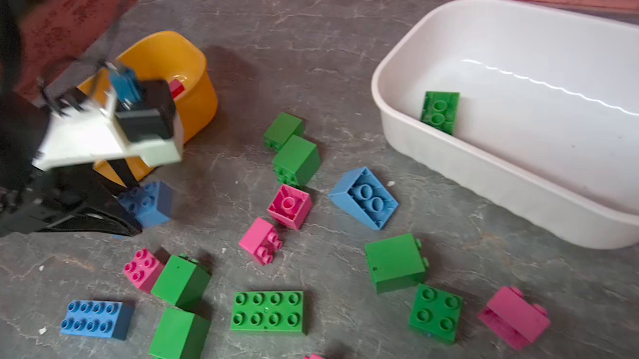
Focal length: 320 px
The yellow bin at [165, 56] would vanish from the frame earliest under a pan in which direction, right or left?
Answer:
Right.
Which way should the yellow bin at [165, 56] slide to get farther from the centre of the photo, left or right?
Answer:
Left.
Which way should the camera turn, left or right, for the pink brick at [518, 321] to leave the frame before whatever is at the centre of the current view does?
Answer:
Left.
